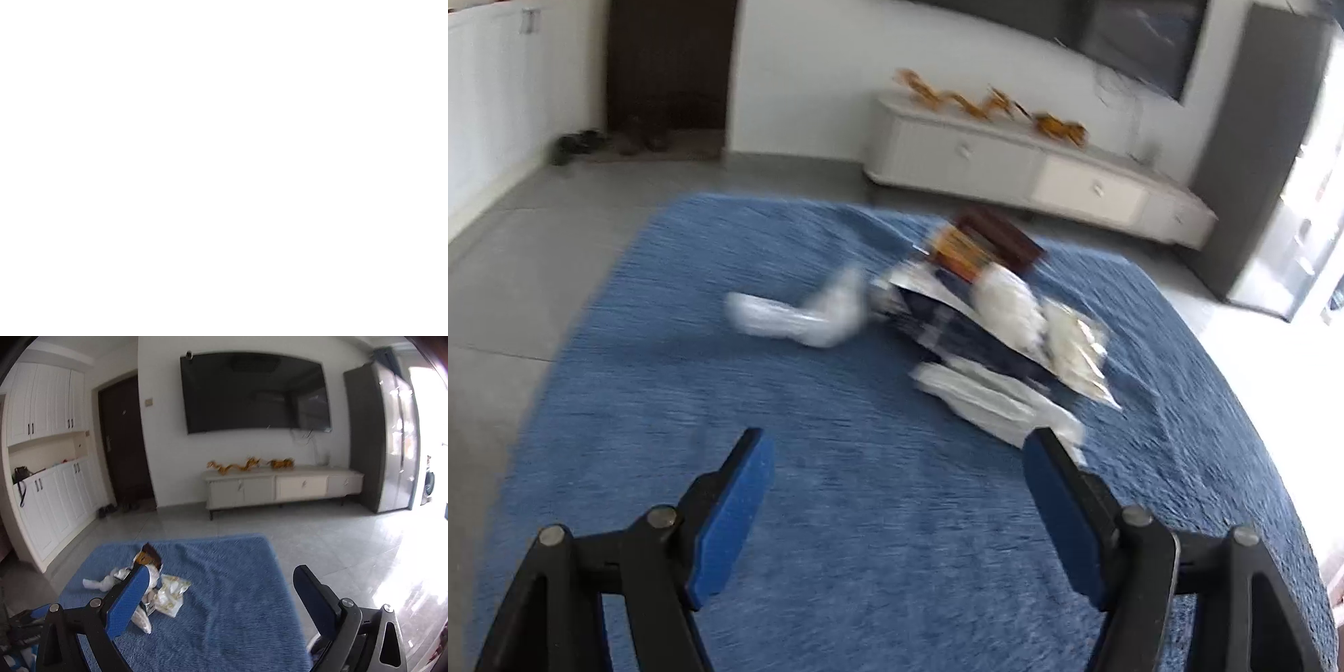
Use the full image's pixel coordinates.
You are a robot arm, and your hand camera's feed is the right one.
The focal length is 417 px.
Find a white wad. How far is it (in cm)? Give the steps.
Pixel: (1011, 303)
Opposite edges: (973, 281), (1043, 333)
Apparent size = sqrt((1043 - 973)^2 + (333 - 281)^2) = 87 px
Real size ≈ 6.4 cm
Depth = focal length * real size / apparent size = 417 * 6.4 / 87 = 30.7 cm
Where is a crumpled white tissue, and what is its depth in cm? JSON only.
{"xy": [804, 317], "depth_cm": 26.1}
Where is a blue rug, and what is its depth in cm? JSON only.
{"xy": [838, 544], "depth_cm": 18.5}
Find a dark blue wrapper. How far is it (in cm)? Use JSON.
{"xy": [953, 327], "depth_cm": 28.1}
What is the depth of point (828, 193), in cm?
157.6
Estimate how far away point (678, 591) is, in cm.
5.5
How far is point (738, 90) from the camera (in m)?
1.408
